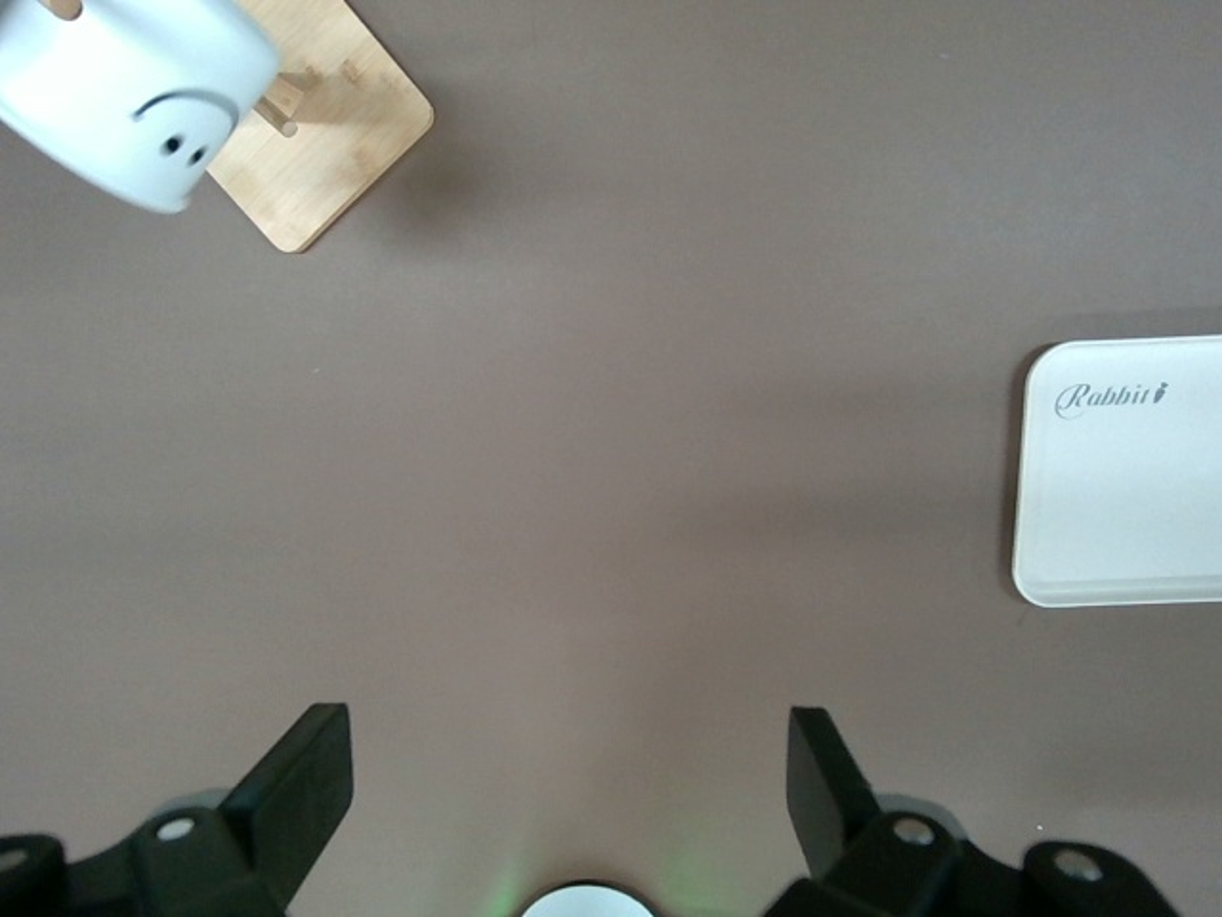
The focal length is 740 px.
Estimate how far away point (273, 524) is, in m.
0.62
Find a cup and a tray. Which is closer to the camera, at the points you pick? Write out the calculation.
Cup: at (134, 86), depth ≈ 28.6 cm
Tray: at (1127, 478), depth ≈ 59.9 cm
Comparison: 28.6 < 59.9
Closer to the camera: cup
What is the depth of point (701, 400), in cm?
59.5
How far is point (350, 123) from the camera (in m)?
0.55
